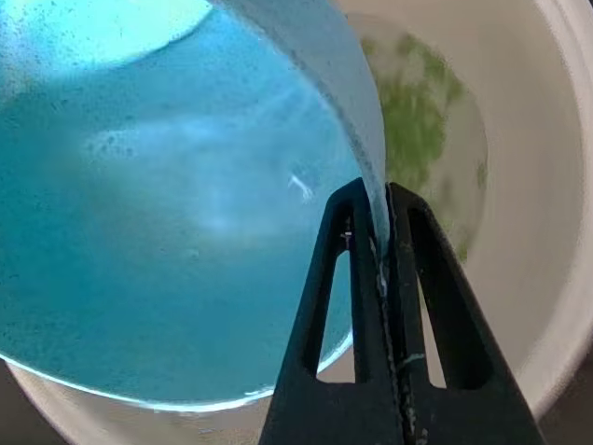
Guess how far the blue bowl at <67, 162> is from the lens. 15.4 cm
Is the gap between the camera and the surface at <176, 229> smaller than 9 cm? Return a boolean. false
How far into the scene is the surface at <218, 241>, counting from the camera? 16.1 cm
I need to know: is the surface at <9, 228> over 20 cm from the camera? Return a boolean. false
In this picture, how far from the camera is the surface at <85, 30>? 14.0 cm
